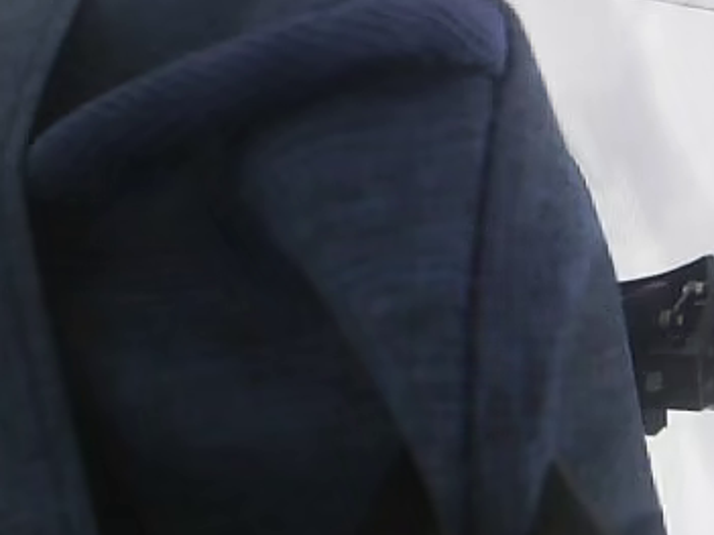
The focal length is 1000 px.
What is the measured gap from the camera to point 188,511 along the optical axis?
115mm

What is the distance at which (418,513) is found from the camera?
95mm

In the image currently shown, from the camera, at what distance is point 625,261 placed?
566mm

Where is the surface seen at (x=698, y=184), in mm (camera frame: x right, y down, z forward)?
(217, -53, 618)

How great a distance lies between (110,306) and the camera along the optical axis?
0.390ft

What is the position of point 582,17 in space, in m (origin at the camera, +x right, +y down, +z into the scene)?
(0.136, -0.151, 0.589)

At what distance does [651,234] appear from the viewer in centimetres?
58.3

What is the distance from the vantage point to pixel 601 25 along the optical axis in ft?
1.959

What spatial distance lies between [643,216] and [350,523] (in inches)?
19.96

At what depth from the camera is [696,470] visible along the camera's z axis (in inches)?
22.12

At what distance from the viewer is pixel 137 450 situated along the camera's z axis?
0.116m

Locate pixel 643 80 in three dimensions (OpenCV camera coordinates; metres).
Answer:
(0.179, -0.117, 0.608)

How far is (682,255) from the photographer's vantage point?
594 millimetres
